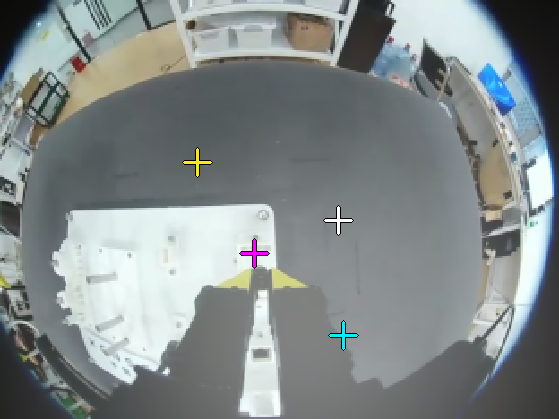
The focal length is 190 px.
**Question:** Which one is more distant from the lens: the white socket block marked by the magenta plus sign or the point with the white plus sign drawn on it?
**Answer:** point with the white plus sign drawn on it

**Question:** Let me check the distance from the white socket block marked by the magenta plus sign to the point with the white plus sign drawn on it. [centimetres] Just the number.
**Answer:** 8.8

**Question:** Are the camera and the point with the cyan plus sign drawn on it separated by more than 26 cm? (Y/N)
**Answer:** N

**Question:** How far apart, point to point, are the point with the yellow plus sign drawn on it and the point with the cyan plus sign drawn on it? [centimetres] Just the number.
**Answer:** 23.4

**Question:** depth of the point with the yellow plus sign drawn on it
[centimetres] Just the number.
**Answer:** 17.6

